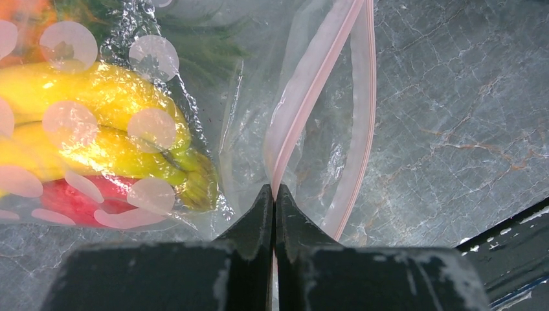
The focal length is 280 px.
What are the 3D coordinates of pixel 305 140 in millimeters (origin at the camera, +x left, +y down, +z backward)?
(-24, -14, -259)

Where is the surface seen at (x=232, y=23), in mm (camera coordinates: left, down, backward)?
(42, -119, -250)

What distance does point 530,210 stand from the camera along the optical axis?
0.266 m

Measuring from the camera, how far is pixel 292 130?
0.133 metres

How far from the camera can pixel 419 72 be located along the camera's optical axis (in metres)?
0.255

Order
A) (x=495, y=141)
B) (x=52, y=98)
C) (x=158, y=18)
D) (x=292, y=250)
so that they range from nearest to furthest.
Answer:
(x=292, y=250)
(x=52, y=98)
(x=158, y=18)
(x=495, y=141)

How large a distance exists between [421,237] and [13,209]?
322 millimetres

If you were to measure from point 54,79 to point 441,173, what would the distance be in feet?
0.992

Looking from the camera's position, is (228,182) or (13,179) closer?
(13,179)

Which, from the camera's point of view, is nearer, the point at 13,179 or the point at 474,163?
the point at 13,179

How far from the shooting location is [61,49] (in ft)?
0.494

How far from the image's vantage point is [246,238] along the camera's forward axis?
3.16 inches

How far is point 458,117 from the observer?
25.9cm

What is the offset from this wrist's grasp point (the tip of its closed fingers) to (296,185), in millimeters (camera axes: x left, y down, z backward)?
(-19, 9, -113)

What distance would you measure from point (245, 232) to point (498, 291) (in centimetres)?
31.0

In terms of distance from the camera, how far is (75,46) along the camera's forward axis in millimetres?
151

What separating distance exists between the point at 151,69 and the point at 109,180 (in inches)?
2.78

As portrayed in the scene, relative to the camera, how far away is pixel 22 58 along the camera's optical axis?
0.149 m

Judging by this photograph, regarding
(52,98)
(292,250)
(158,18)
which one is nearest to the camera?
(292,250)

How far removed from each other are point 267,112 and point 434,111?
155 mm

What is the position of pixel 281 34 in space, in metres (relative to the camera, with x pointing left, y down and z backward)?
(-0.003, -0.110, -0.252)

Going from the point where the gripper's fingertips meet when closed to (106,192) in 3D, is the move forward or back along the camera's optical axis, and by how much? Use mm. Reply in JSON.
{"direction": "forward", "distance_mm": 20}

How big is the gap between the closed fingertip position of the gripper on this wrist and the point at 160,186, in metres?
0.077

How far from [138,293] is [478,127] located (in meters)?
0.308

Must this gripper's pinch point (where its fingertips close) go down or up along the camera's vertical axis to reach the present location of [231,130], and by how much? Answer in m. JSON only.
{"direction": "up", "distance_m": 0.042}

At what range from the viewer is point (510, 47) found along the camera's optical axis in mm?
254

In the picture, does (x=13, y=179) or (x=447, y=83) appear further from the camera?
(x=447, y=83)
